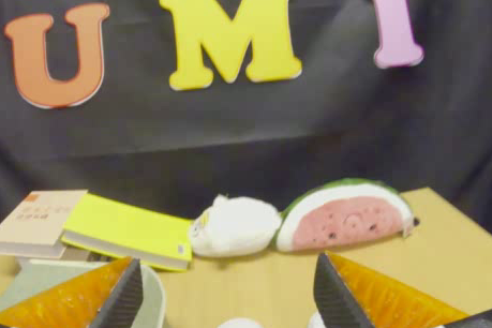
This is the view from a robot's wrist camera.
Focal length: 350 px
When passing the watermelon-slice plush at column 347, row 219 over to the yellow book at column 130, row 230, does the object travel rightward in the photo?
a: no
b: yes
a
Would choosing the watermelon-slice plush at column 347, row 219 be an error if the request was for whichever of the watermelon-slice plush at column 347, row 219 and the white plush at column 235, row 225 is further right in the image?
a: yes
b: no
b
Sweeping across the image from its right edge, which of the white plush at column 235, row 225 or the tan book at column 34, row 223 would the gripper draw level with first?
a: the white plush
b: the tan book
a
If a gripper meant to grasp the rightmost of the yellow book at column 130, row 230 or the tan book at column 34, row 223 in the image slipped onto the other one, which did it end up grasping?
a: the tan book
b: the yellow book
a
